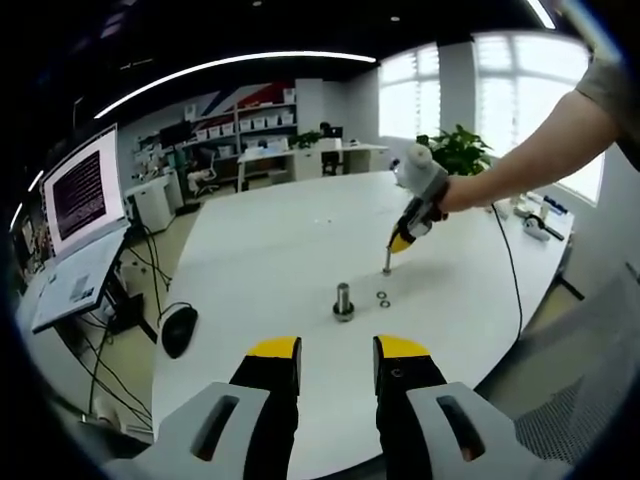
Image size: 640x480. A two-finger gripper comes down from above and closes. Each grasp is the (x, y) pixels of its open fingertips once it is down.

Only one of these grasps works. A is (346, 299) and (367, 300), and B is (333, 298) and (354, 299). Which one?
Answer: B

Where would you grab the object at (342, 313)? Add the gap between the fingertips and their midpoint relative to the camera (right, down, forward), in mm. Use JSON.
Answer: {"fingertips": [[333, 302], [353, 299]], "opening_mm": 31, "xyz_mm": [15, 92, 332]}

